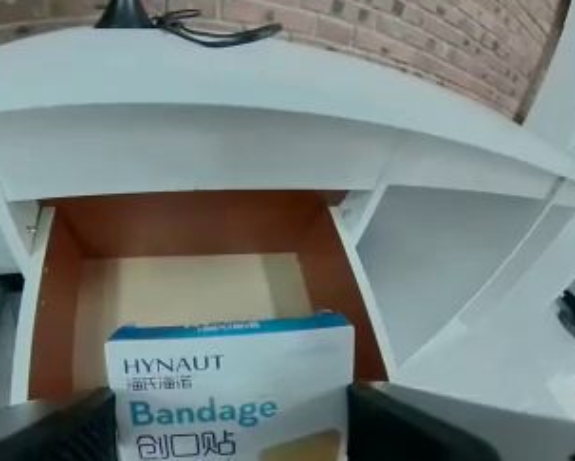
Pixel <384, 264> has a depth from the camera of 97.0 centimetres.
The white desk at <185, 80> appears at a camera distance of 10.3 centimetres.
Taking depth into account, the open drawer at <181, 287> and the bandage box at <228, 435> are 25.5 centimetres apart.
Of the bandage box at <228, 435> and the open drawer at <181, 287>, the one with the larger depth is the open drawer.
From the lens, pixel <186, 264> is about 32.8 centimetres away.
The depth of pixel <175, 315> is 28.8 centimetres.
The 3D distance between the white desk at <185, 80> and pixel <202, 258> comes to 26.4 centimetres.
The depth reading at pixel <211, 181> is 20.1 centimetres.
